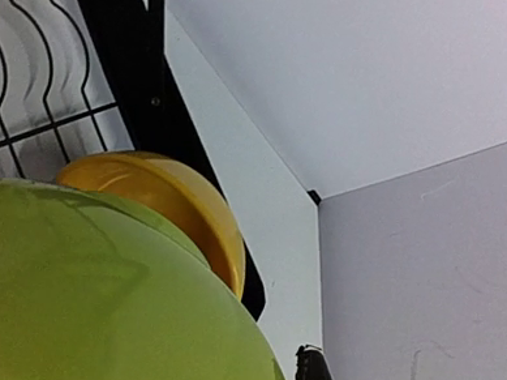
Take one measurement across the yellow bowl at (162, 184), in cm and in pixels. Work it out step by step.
Actual span ≈ 7.9 cm
Edge pixels: (94, 156), (244, 251)
Span in the image = √((244 − 94)² + (251 − 156)²) = 178 px
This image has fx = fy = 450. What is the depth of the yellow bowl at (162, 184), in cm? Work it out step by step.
Depth = focal length × actual span ÷ span in the image = 450 × 7.9 ÷ 178 = 20.0 cm
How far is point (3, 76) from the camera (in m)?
0.209
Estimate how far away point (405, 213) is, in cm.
65.2
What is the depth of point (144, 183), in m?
0.187
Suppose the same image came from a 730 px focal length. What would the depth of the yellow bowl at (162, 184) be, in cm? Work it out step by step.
Depth = focal length × actual span ÷ span in the image = 730 × 7.9 ÷ 178 = 32.4 cm
